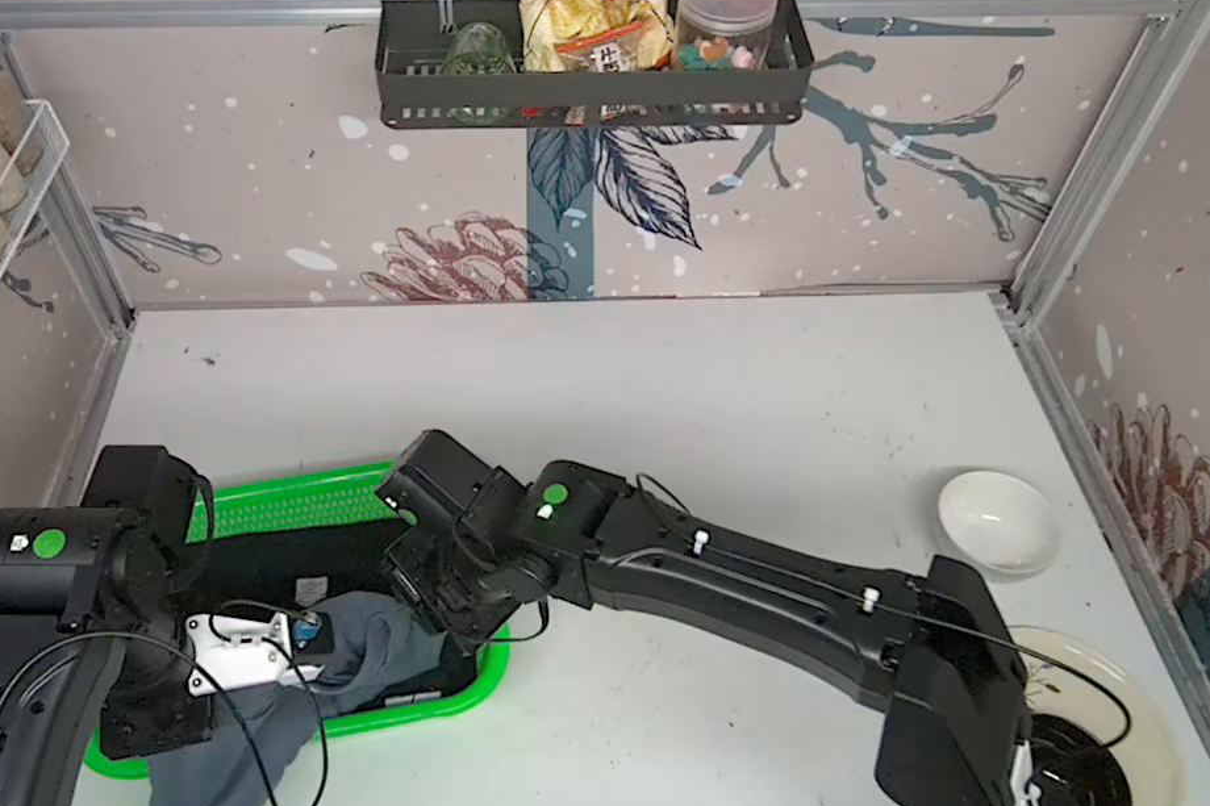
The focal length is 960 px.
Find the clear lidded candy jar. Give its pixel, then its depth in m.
(725, 11), 0.833 m
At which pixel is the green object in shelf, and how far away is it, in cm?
(479, 54), 96.2 cm
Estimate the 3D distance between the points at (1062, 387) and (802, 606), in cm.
87.7
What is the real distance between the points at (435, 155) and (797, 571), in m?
0.761
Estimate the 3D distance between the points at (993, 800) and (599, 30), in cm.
66.8
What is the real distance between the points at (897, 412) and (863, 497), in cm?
14.3
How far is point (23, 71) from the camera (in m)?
1.005
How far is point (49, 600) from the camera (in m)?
0.458
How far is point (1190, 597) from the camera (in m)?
0.987
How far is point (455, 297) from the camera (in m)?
1.270
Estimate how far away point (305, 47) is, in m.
1.021
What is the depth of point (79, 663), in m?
0.451
